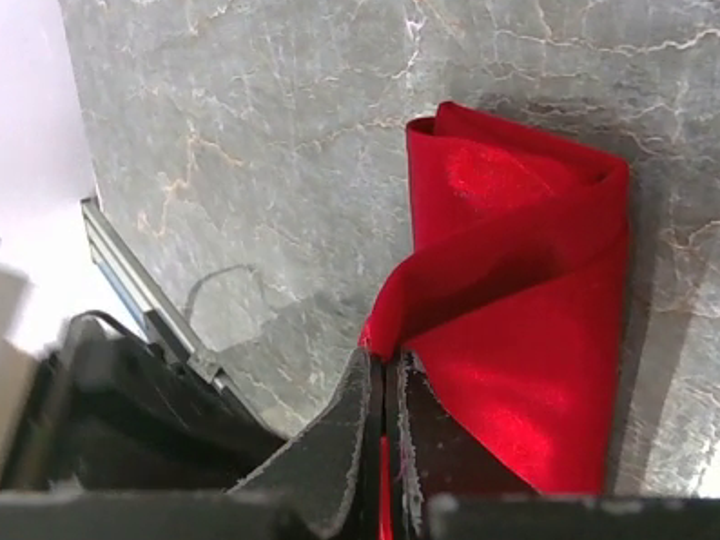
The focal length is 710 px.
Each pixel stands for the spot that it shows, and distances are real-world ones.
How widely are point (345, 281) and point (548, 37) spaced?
16.1cm

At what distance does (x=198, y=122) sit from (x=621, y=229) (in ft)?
0.981

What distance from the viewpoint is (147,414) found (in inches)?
8.54

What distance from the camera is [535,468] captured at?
0.200 m

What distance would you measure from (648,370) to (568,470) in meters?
0.038

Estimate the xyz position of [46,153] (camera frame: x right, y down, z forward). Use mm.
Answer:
(-321, -120, 741)

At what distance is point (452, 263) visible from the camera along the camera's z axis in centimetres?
15.4

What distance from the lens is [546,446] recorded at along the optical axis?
0.643 ft

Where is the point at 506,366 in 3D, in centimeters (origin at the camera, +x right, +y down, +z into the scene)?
(3.8, 2.5, 18.3)

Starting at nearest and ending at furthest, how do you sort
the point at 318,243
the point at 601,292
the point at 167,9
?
the point at 601,292 < the point at 318,243 < the point at 167,9

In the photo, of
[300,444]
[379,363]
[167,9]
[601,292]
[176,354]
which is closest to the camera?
[300,444]

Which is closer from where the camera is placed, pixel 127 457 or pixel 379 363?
pixel 379 363

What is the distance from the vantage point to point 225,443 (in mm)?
232

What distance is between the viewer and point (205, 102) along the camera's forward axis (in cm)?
39.5

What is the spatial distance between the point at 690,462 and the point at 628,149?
0.084 m

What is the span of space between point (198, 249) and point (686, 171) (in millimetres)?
373

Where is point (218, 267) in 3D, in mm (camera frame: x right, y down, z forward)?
(-90, -2, 458)

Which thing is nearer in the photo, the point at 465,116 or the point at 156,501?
the point at 156,501

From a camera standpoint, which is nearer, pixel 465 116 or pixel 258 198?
pixel 465 116

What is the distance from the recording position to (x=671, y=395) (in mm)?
181

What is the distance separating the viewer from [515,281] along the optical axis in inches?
6.47

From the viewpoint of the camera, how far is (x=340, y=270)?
1.046 feet
